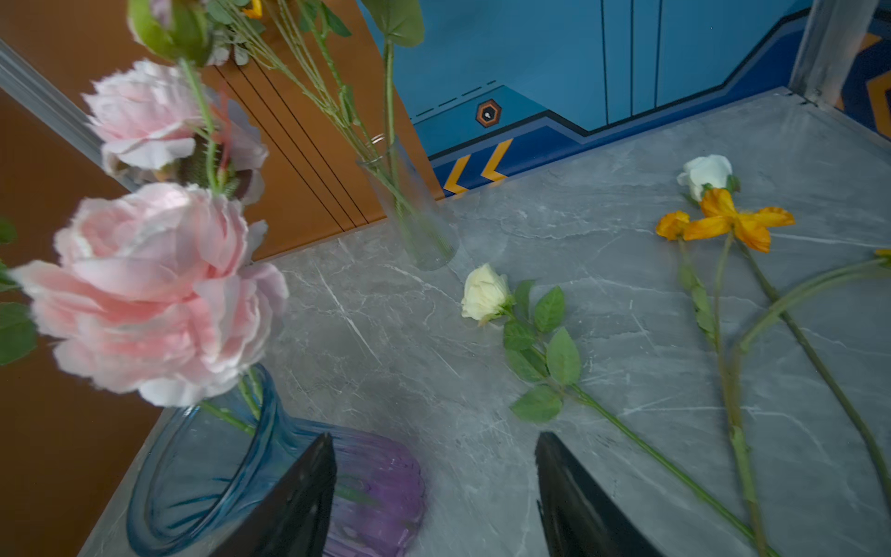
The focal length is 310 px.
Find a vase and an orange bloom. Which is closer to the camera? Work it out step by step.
Vase: pixel (428, 236), depth ≈ 50.1 cm
Orange bloom: pixel (722, 219), depth ≈ 30.8 cm
Depths: 30.8 < 50.1
Answer: orange bloom
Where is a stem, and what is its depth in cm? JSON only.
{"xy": [768, 288], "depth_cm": 30.4}
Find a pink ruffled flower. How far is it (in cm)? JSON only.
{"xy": [153, 302], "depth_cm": 10.3}
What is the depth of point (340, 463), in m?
0.33
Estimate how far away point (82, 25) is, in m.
0.51
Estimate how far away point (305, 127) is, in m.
0.60
